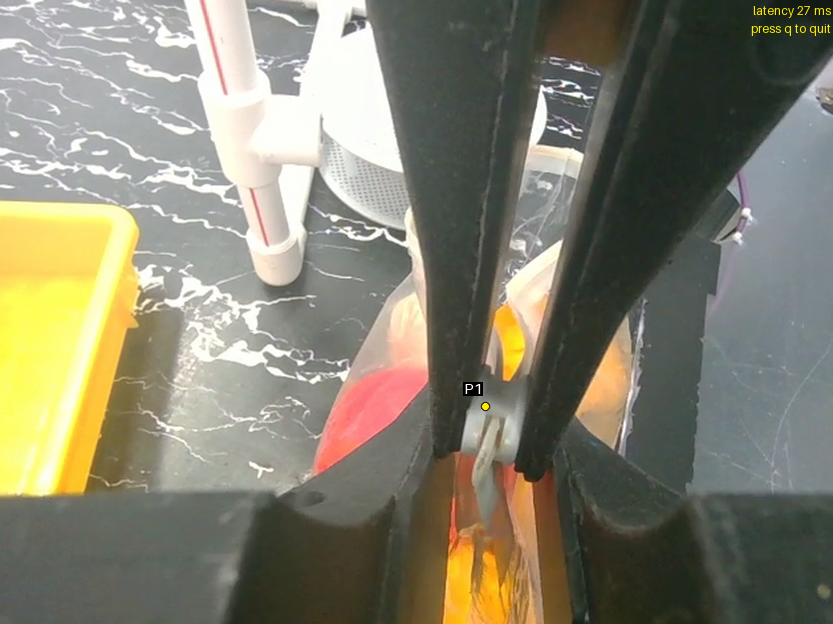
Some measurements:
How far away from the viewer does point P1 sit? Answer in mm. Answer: Around 91mm
